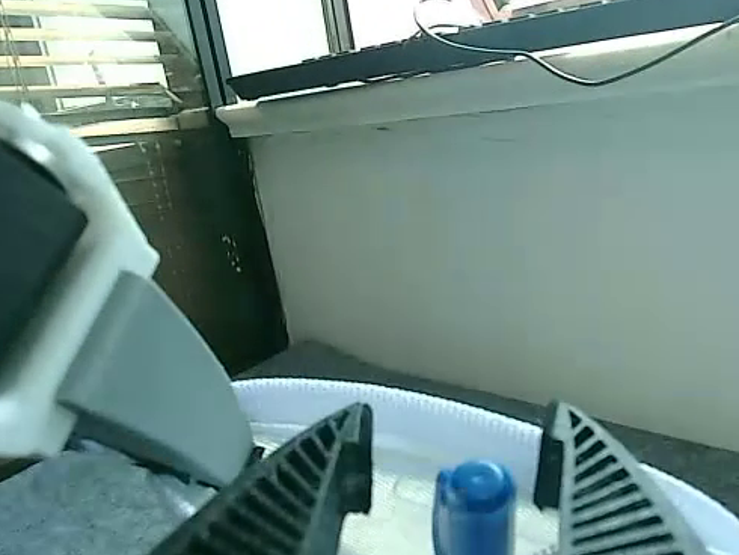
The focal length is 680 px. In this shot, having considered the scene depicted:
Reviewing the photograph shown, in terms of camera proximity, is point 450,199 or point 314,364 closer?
point 450,199

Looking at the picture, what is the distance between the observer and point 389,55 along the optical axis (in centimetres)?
53.1

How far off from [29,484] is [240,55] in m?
0.445

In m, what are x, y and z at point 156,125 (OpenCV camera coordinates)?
(-0.206, -0.147, 0.687)

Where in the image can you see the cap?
(474, 513)

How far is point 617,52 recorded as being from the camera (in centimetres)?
39.4

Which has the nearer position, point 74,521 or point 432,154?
point 74,521

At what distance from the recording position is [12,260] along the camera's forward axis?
11.4cm

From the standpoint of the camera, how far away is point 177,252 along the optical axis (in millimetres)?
708

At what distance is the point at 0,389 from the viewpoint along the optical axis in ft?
0.389

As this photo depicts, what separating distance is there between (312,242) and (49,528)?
1.176 ft

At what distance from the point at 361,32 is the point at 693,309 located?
1.580 ft

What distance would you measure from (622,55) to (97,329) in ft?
1.177

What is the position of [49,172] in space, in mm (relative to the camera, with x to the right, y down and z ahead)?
(-52, -17, 117)

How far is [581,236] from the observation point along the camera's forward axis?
0.489m

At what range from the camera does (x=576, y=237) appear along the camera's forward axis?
1.618 feet

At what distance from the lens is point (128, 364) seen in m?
0.132

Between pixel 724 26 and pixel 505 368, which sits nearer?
pixel 724 26
